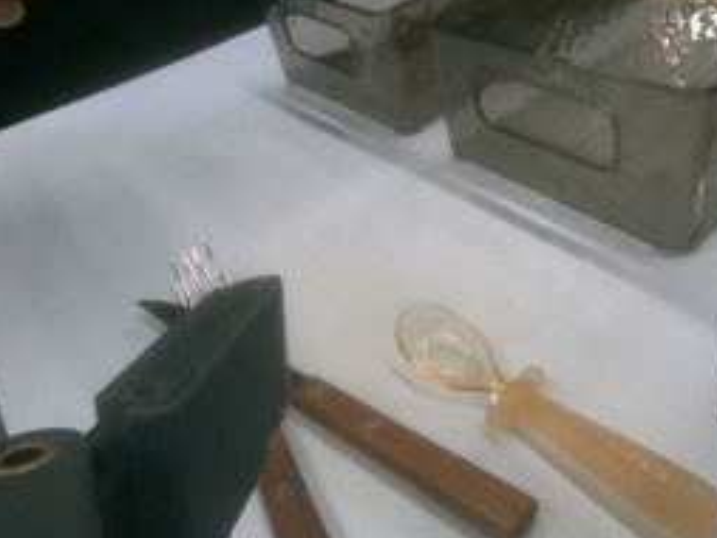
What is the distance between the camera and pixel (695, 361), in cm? 20.7 centimetres.
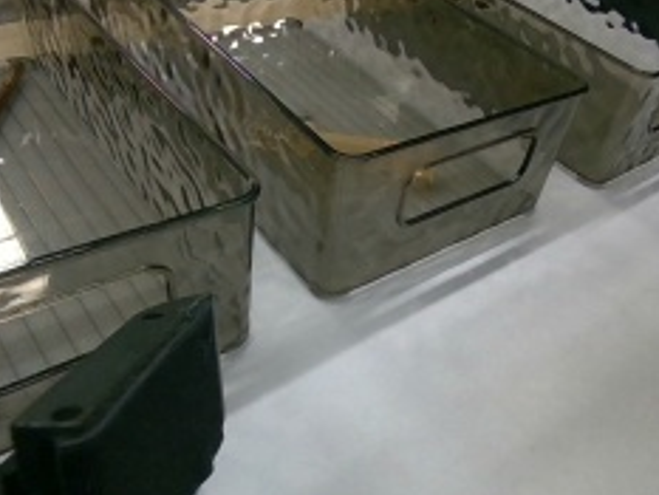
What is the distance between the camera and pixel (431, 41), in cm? 37.2 centimetres.
